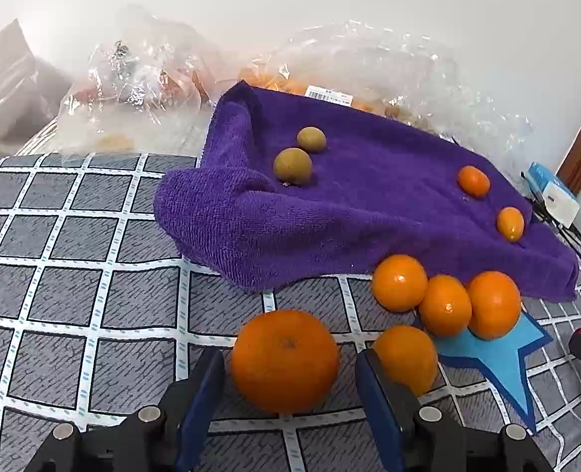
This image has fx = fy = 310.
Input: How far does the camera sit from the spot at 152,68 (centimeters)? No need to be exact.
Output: It's 25 centimeters away.
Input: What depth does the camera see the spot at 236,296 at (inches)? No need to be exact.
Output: It's 6 inches away.
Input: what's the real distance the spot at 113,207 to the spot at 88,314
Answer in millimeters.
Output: I get 75 millimeters.
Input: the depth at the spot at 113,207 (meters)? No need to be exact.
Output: Estimated at 0.17 meters.
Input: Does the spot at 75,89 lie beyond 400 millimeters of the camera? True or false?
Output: false
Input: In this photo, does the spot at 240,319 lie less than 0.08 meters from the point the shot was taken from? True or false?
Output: false
